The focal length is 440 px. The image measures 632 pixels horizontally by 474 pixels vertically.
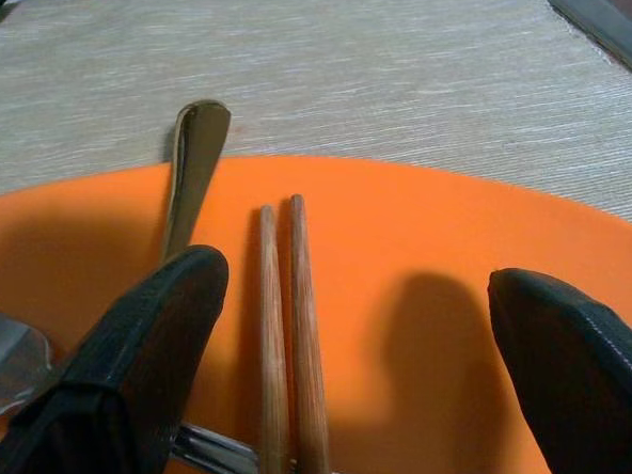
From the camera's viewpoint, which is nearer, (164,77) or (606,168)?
(606,168)

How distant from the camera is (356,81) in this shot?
0.202m

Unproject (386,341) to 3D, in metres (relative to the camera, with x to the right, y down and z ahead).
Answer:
(0.018, 0.027, 0.110)

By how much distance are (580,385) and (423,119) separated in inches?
5.31

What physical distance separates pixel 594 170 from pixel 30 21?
31.8 centimetres

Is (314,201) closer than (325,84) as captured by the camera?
Yes

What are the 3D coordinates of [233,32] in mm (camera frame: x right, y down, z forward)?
(-46, -114, 239)

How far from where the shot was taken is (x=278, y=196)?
14.1 centimetres

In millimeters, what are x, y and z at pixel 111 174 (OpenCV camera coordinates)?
(-70, -21, 146)

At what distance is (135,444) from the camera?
0.063 meters

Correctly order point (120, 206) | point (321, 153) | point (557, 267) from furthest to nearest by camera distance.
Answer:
1. point (321, 153)
2. point (120, 206)
3. point (557, 267)

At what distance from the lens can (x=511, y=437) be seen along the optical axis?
96mm

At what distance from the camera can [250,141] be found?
0.581 feet

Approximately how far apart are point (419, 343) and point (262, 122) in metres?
0.119

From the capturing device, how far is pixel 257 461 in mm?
88

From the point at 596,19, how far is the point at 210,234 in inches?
9.28

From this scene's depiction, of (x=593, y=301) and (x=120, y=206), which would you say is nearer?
(x=593, y=301)

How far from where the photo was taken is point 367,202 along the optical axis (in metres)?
0.139

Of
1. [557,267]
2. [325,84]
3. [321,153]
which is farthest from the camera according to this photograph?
[325,84]

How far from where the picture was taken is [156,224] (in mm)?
135

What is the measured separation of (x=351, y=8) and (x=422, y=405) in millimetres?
228

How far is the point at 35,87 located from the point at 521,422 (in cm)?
25.3

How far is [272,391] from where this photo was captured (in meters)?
0.089
